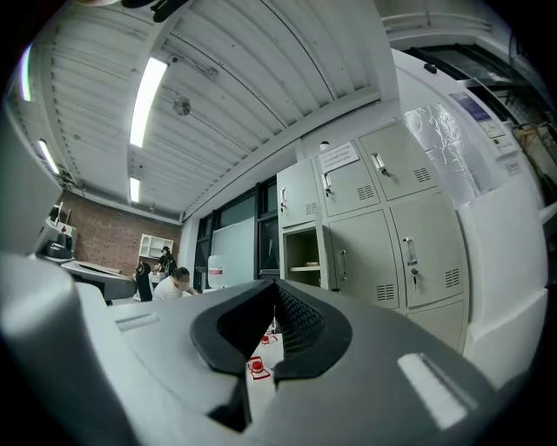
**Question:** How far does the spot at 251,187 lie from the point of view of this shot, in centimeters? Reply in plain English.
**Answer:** The distance between the lens and the spot at 251,187 is 248.9 cm.

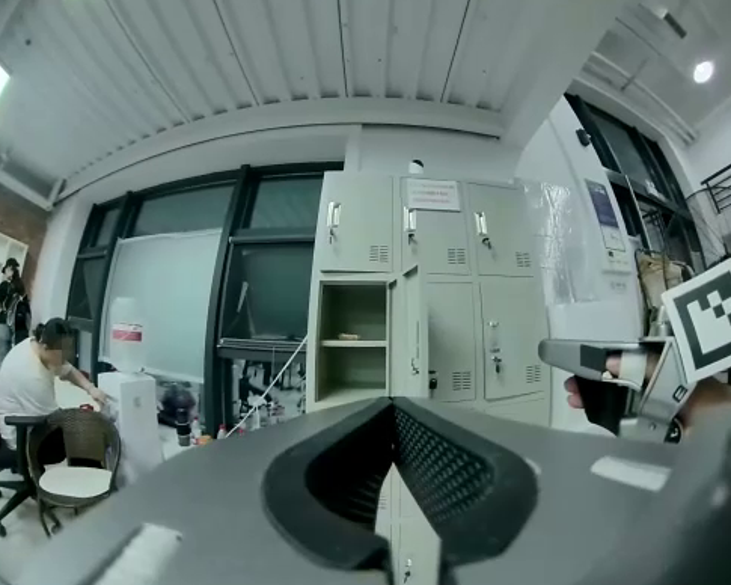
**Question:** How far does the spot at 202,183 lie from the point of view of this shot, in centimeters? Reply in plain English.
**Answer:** The distance between the lens and the spot at 202,183 is 192.8 cm.

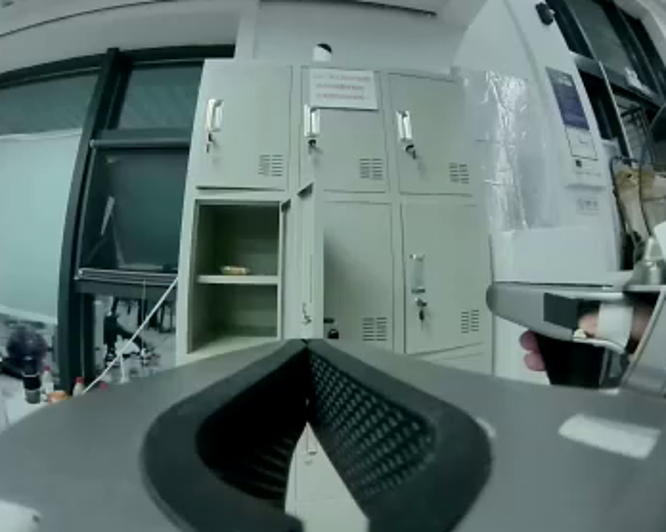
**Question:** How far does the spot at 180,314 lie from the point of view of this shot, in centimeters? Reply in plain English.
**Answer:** The distance between the lens and the spot at 180,314 is 72.6 cm.

